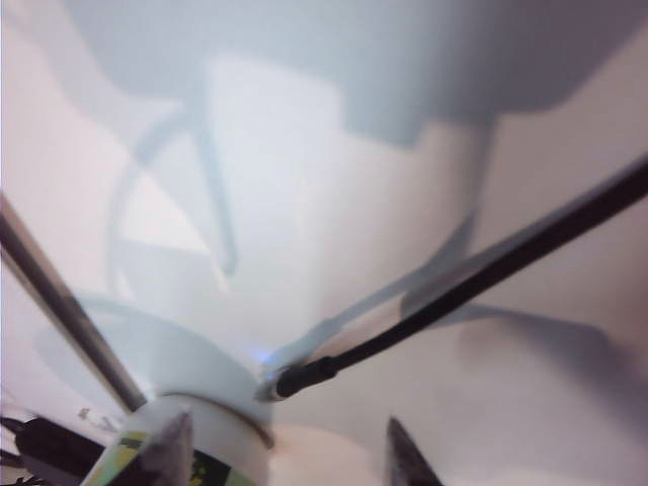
Depth reading at the spot at [602, 85]? I need it in cm. Reply in plain English.
Looks like 6.1 cm.
Tell me how far into the scene the spot at [166, 180] sits, measured from the camera. I need it in cm. Reply in plain English.
Its depth is about 10.0 cm.
For my depth test, please say which of the spot at [134, 465] and the spot at [6, 332] is the farther object. Reply in plain English.
The farther one is the spot at [6, 332].
